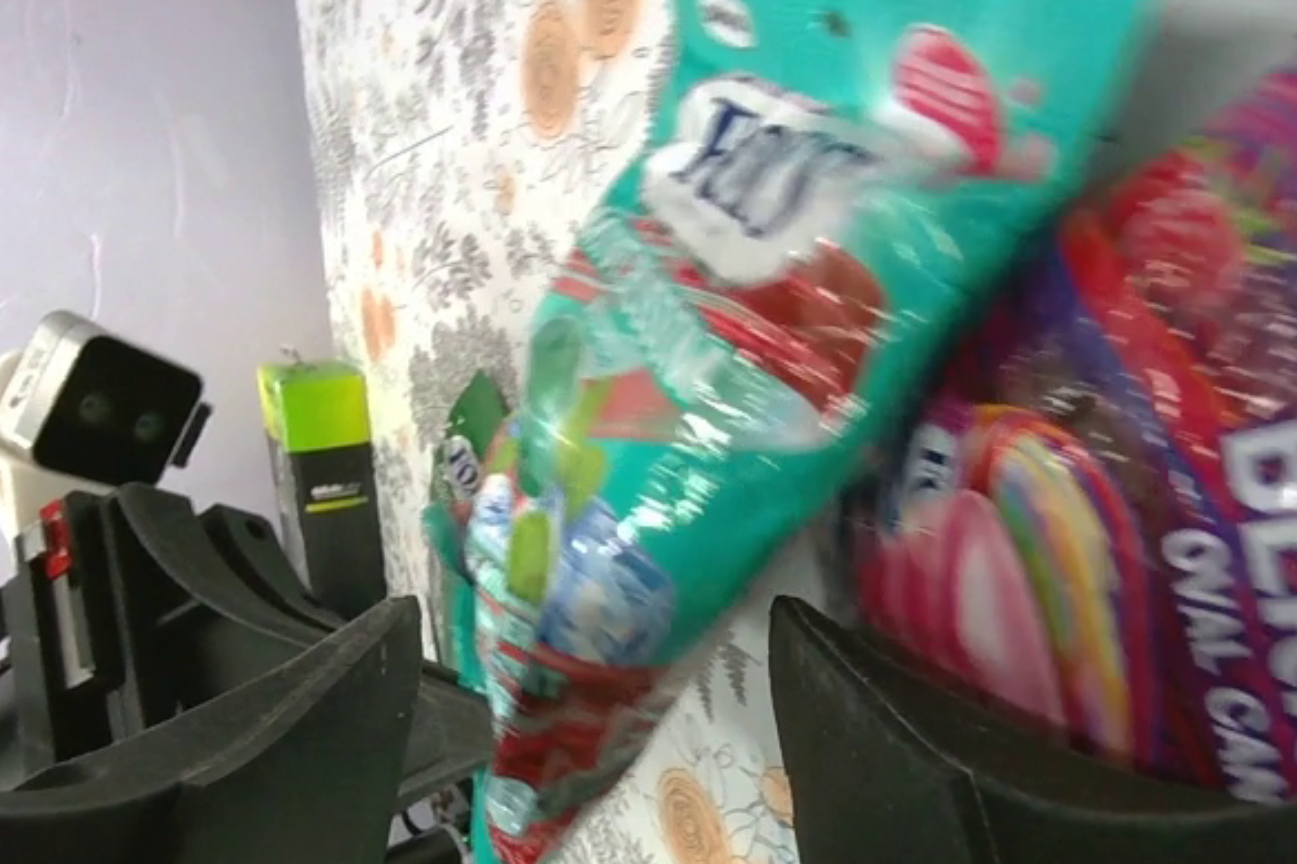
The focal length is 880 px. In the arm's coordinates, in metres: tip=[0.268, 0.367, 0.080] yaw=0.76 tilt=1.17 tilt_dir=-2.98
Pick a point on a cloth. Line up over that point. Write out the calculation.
Cloth: pixel (478, 94)
Where the gripper would land: (592, 621)
Error right in the picture ~ -0.209 m
Error up in the picture ~ 0.109 m
Picture right, in the arm's axes = (cos(yaw), sin(yaw)) = (cos(0.76), sin(0.76)) = (0.725, 0.689)
Picture up, in the arm's axes = (-sin(yaw), cos(yaw)) = (-0.689, 0.725)
Move = error right * picture right + error up * picture up = -0.209 * (0.725, 0.689) + 0.109 * (-0.689, 0.725) = (-0.227, -0.065) m
New position = tip + move = (0.268, 0.367) + (-0.227, -0.065) = (0.041, 0.302) m
Length of the move = sqrt((-0.227)**2 + (-0.065)**2) = 0.236 m
Already lined up (within 0.02 m)? 0.236 >= 0.02, so no
